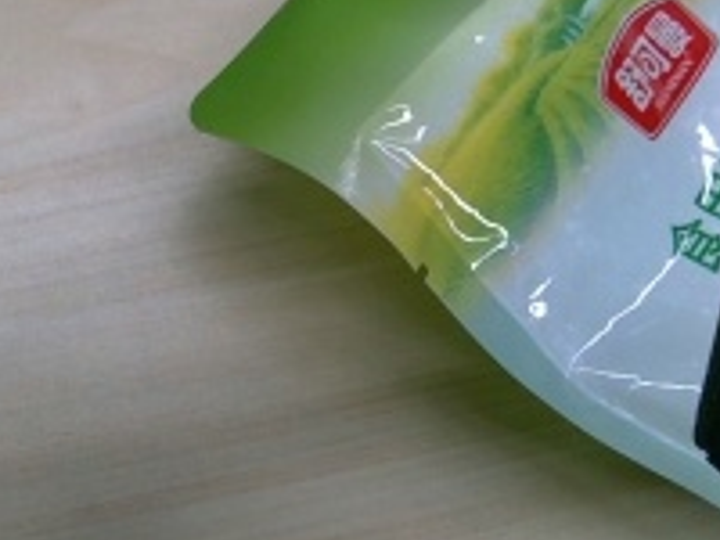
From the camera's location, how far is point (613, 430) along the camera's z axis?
5.51 inches

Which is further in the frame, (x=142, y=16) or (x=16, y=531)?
(x=142, y=16)

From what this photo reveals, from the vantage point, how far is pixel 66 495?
0.441 feet

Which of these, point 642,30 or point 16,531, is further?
point 642,30

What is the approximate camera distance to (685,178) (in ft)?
0.54

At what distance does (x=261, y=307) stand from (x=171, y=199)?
2.9cm

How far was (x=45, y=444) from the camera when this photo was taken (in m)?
0.14

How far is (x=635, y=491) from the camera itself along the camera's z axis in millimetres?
162

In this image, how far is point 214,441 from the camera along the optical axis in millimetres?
144

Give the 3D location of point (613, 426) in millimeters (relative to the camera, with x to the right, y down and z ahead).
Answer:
(43, 27, 140)

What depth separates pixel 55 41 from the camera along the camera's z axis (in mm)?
163

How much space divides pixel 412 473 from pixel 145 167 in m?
0.08

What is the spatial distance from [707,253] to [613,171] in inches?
0.94

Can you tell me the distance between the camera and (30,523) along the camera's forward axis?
0.13 meters

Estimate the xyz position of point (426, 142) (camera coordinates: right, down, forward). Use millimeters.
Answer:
(11, -22, 140)

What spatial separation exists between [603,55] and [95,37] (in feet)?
0.35

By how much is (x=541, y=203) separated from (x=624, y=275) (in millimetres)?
21

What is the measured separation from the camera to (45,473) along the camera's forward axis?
13.5 centimetres

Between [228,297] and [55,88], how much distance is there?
0.192 ft

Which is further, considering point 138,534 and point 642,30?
point 642,30

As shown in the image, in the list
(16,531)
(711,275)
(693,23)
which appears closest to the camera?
(16,531)

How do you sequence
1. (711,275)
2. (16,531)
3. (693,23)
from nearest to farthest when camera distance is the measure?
(16,531) → (711,275) → (693,23)

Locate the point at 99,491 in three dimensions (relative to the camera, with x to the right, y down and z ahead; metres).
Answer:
(-0.047, 0.040, 0.136)
